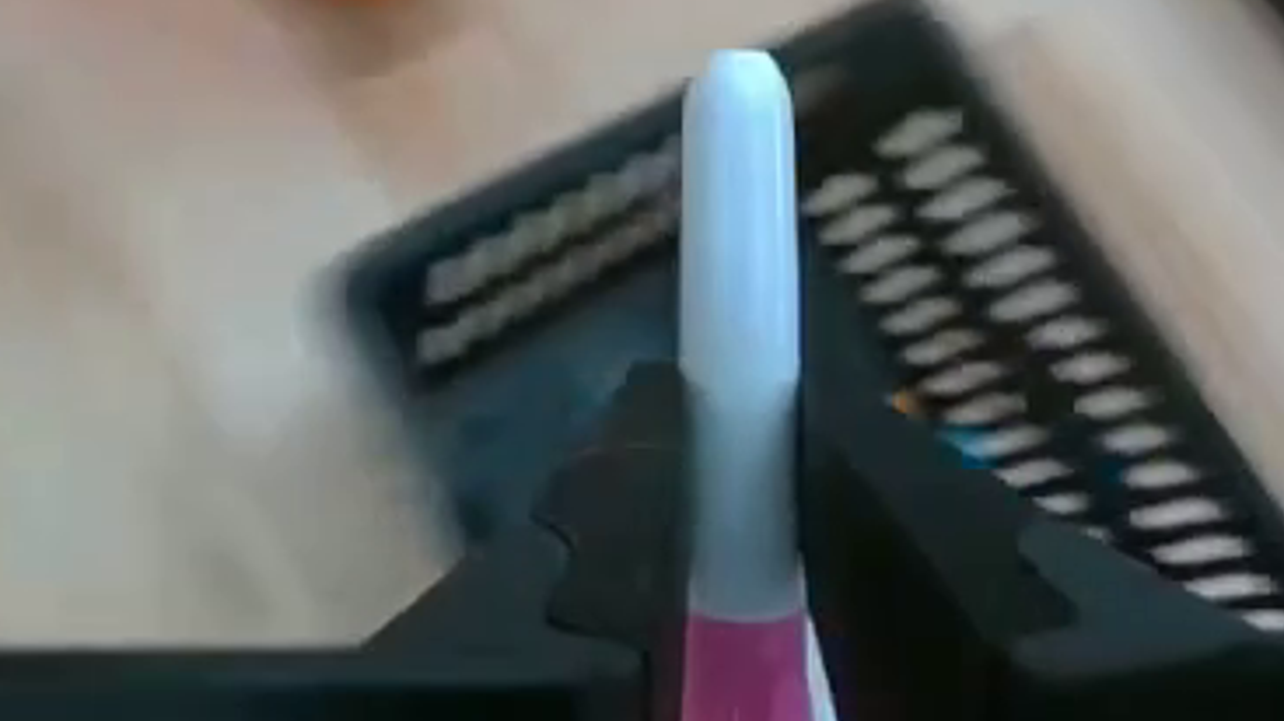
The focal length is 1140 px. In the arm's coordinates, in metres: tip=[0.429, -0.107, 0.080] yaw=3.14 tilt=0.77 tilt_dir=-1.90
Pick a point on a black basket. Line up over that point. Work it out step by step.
Black basket: at (977, 379)
Going straight down, the gripper lands at: (742, 406)
Error right in the picture ≈ 0.078 m
Error up in the picture ≈ 0.023 m
Picture right, in the arm's axes = (cos(yaw), sin(yaw)) = (cos(3.14), sin(3.14)) = (-1.000, 0.002)
Picture up, in the arm's axes = (-sin(yaw), cos(yaw)) = (-0.002, -1.000)
Move = error right × picture right + error up × picture up = 0.078 × (-1.000, 0.002) + 0.023 × (-0.002, -1.000) = (-0.078, -0.023) m
Goal = tip + move = (0.429, -0.107) + (-0.078, -0.023) = (0.351, -0.130) m
Length of the move = √((-0.078)² + (-0.023)²) = 0.081 m
Lined up already (within 0.02 m)? 0.081 ≥ 0.02, so no
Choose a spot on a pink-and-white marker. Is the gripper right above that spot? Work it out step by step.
Pink-and-white marker: at (736, 271)
Going straight down, the gripper lands at: (742, 406)
Error right in the picture ≈ -0.004 m
Error up in the picture ≈ 0.010 m
Picture right, in the arm's axes = (cos(yaw), sin(yaw)) = (cos(3.14), sin(3.14)) = (-1.000, 0.002)
Picture up, in the arm's axes = (-sin(yaw), cos(yaw)) = (-0.002, -1.000)
Move = error right × picture right + error up × picture up = -0.004 × (-1.000, 0.002) + 0.010 × (-0.002, -1.000) = (0.004, -0.010) m
Goal = tip + move = (0.429, -0.107) + (0.004, -0.010) = (0.433, -0.117) m
Length of the move = √(0.004² + (-0.010)²) = 0.011 m
Lined up (within 0.02 m)? 0.011 < 0.02, so yes
